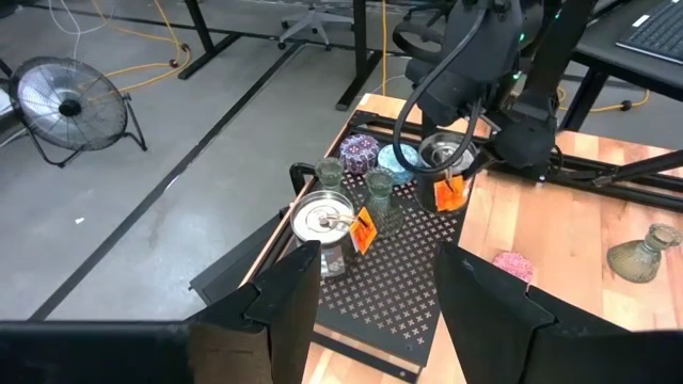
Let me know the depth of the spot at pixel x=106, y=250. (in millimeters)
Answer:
around 1667 millimeters
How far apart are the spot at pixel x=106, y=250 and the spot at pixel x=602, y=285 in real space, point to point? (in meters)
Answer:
around 1.936 meters
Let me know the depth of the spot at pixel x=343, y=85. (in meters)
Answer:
around 2.467 meters
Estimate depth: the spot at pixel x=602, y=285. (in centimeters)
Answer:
around 55.4 centimeters
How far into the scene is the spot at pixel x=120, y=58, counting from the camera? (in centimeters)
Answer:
around 295.0 centimeters
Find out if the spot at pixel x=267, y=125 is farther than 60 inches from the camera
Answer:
yes
